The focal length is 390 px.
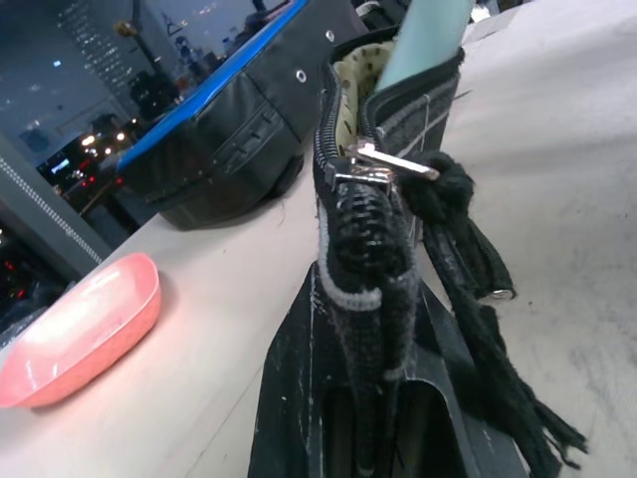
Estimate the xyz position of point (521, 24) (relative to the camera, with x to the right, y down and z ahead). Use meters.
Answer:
(0.247, -0.265, 0.473)

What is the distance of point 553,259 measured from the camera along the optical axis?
0.186 metres

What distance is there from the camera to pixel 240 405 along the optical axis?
0.212m

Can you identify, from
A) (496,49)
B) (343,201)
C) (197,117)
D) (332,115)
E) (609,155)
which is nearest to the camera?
(343,201)

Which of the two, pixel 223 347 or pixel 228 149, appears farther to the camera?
pixel 228 149

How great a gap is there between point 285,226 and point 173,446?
0.200 meters

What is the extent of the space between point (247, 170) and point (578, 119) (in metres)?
0.264

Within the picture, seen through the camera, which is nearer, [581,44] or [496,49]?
[581,44]

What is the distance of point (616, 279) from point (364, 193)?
0.157 metres

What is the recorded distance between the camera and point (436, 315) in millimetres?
72

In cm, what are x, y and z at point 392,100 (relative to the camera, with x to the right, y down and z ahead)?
(1.9, -3.7, 10.2)

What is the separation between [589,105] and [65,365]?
1.452 ft

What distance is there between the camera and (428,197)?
0.071m

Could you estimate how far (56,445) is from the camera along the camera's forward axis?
0.865 ft

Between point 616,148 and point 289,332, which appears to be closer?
point 289,332

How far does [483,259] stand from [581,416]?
9.9 cm

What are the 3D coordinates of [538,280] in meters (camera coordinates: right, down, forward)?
(0.103, 0.018, 0.181)

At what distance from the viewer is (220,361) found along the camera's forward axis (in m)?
0.251

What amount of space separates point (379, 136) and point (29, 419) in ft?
1.207

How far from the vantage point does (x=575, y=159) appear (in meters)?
0.234

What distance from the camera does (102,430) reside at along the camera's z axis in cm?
25.3

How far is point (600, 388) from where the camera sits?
0.134 meters

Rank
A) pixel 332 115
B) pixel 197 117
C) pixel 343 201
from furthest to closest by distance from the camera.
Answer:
pixel 197 117
pixel 332 115
pixel 343 201
